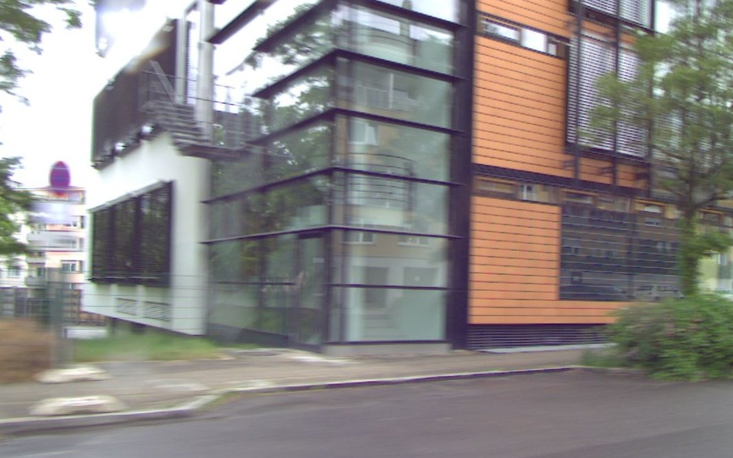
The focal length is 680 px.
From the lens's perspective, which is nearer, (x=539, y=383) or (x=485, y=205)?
(x=539, y=383)

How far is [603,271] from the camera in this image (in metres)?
17.0

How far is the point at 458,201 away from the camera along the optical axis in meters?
14.8

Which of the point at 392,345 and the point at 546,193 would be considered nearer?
the point at 392,345

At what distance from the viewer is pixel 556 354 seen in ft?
45.4

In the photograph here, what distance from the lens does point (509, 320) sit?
15.3 metres

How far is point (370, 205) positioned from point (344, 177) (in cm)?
103

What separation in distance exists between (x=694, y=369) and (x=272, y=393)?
24.2 feet

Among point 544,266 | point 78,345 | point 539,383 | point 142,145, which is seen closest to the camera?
point 539,383

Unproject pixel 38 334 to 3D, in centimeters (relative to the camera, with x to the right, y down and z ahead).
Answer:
(-561, 172, 1121)

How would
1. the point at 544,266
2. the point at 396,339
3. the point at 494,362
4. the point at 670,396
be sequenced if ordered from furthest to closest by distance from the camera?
the point at 544,266 > the point at 396,339 > the point at 494,362 > the point at 670,396

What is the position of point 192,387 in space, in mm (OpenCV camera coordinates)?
(-2400, 2092, 9085)

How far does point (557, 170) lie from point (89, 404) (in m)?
12.2

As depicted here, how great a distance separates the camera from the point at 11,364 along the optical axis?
8932 millimetres

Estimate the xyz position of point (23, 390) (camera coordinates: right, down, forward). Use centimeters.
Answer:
(-445, 201, 846)

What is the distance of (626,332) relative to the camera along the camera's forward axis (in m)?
12.3

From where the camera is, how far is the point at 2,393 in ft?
26.8

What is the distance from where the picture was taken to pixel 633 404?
29.2ft

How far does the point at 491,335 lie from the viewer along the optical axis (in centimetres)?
1512

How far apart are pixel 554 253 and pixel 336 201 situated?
5308mm

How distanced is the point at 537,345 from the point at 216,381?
8.36m

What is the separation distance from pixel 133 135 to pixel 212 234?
706 centimetres

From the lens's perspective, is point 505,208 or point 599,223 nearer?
point 505,208
